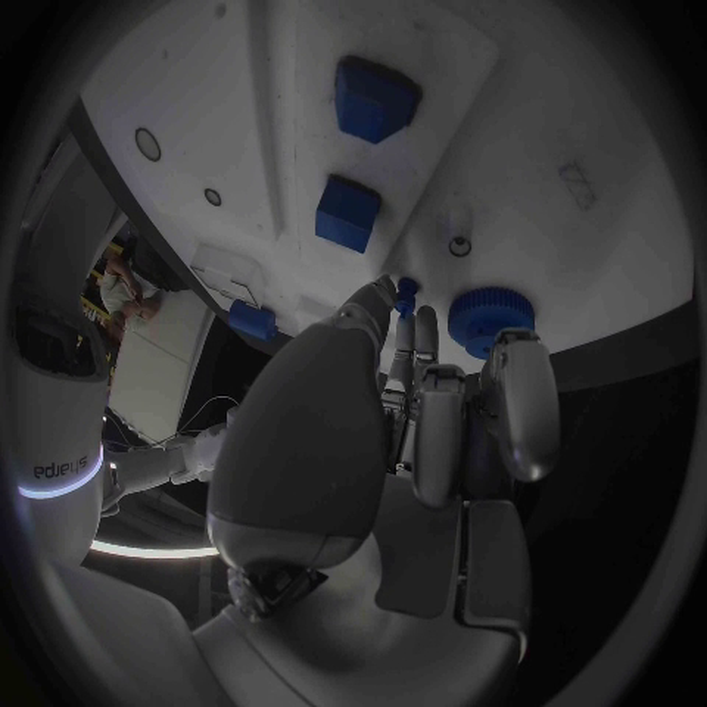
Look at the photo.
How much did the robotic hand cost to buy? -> I can't tell its price from the photo.
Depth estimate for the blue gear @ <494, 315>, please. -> 4.1 inches
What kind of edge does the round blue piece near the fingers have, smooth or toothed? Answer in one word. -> Toothed
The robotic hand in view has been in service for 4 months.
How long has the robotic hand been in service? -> 4 months
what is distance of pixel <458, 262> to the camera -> 3.9 inches
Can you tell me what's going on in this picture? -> A grey robotic hand reaches over a pale work surface with several blue parts on it, holding a small blue piece near its fingertips, while another robot arm is visible at the left.
